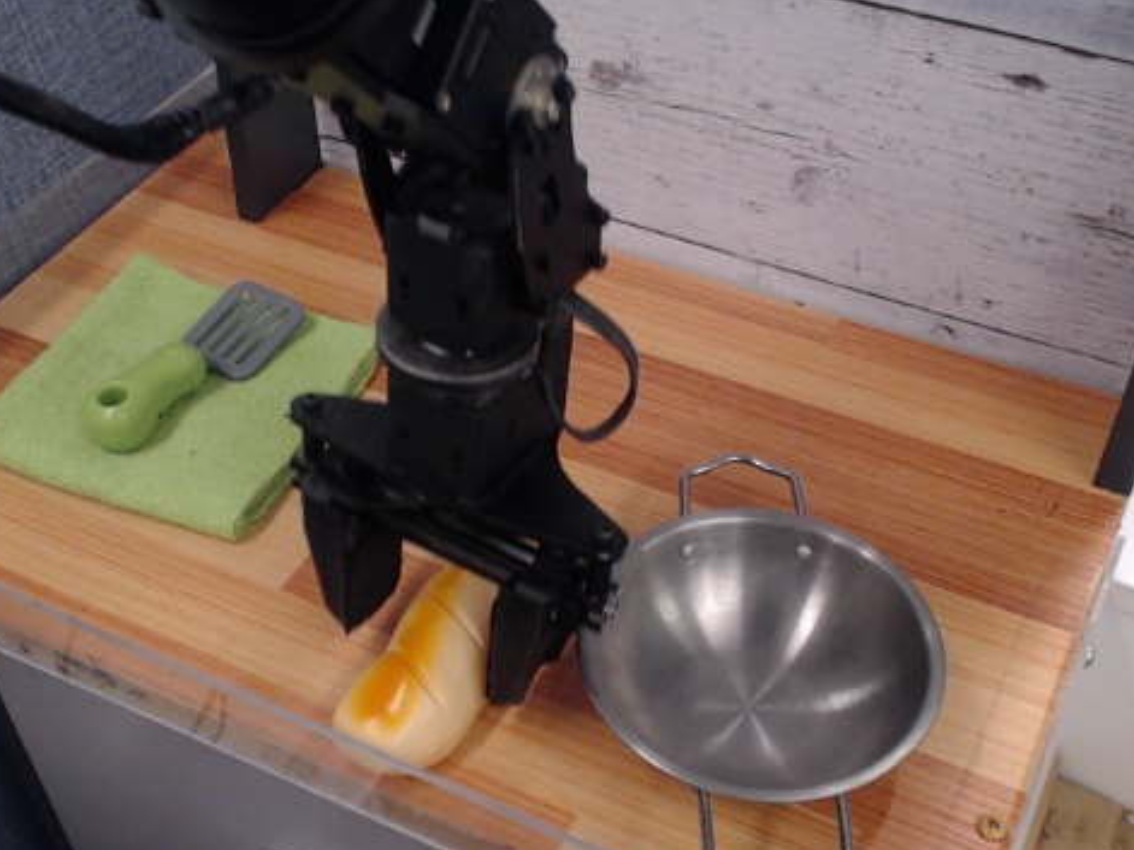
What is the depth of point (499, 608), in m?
0.381
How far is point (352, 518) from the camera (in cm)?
39.8
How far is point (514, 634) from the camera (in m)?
0.384
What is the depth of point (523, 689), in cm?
39.9
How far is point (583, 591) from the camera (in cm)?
37.8
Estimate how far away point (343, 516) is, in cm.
39.5
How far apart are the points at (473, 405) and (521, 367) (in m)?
0.015
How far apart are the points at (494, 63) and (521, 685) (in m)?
0.177
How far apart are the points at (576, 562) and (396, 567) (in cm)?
7.8
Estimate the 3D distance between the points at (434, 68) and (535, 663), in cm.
17.1
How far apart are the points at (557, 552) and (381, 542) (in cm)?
6.7
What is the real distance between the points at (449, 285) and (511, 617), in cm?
9.4
